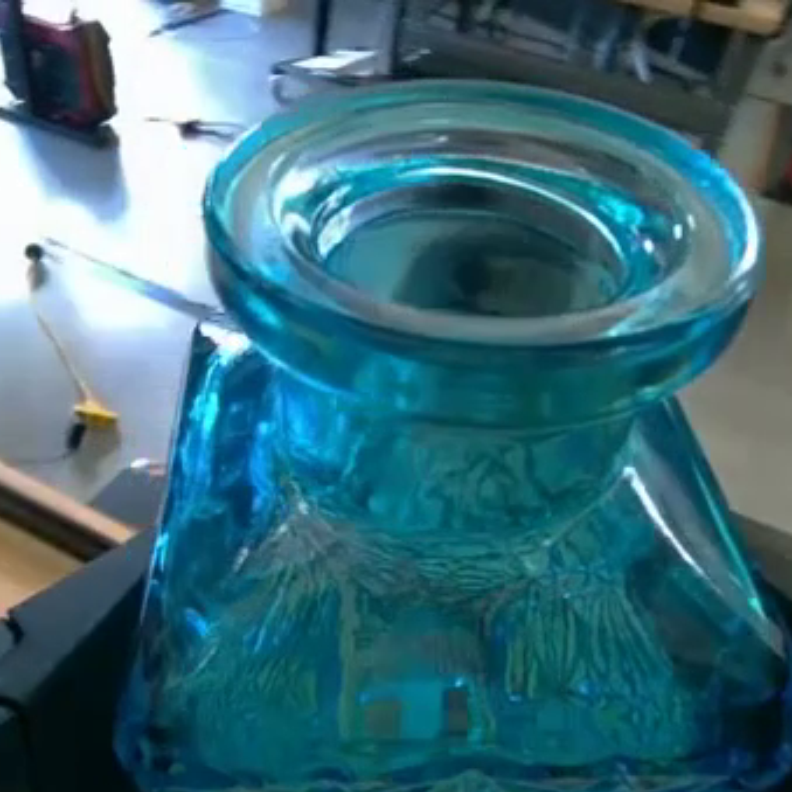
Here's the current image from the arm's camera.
**Question:** Compute the left/right, up/down and forward/back components of the move to the turquoise vase at (466, 470), in the hand frame. [mm]
**Answer:** Right 0mm; up 27mm; back 31mm.

